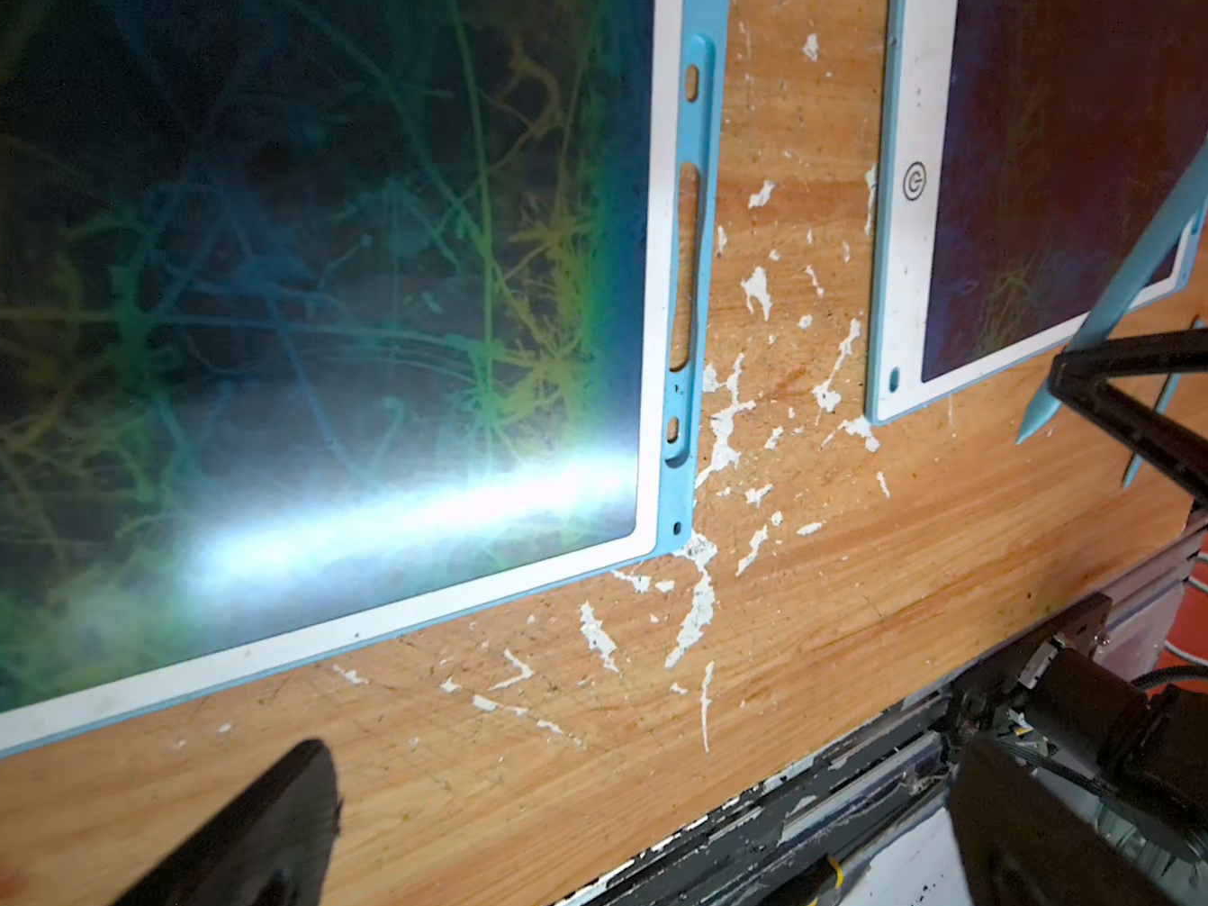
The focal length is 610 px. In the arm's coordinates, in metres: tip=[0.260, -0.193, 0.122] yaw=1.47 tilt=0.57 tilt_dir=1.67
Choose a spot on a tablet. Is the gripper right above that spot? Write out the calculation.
Tablet: at (1075, 18)
Going straight down, the gripper lands at: (451, 505)
Gap right in the picture ≈ 0.272 m
Gap up in the picture ≈ 0.141 m
Picture right, in the arm's axes = (cos(yaw), sin(yaw)) = (cos(1.47), sin(1.47)) = (0.101, 0.995)
Picture up, in the arm's axes = (-sin(yaw), cos(yaw)) = (-0.995, 0.101)
Move = gap right * picture right + gap up * picture up = 0.272 * (0.101, 0.995) + 0.141 * (-0.995, 0.101) = (-0.113, 0.285) m
Goal = tip + move = (0.260, -0.193) + (-0.113, 0.285) = (0.147, 0.092) m
Length of the move = sqrt((-0.113)^2 + 0.285^2) = 0.307 m
Lined up (within 0.02 m)? 0.307 >= 0.02, so no
